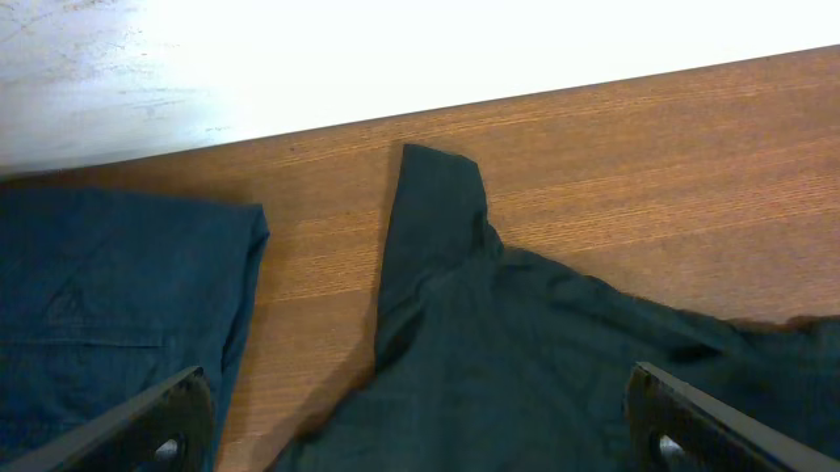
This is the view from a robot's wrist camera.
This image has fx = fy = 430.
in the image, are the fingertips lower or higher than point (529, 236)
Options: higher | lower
lower
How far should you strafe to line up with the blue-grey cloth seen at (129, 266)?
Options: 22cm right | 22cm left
22cm left
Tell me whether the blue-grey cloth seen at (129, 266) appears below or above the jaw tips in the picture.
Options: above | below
above
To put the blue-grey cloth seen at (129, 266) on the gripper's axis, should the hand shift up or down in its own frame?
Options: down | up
down
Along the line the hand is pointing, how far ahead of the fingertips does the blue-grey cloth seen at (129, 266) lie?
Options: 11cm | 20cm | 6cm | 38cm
20cm
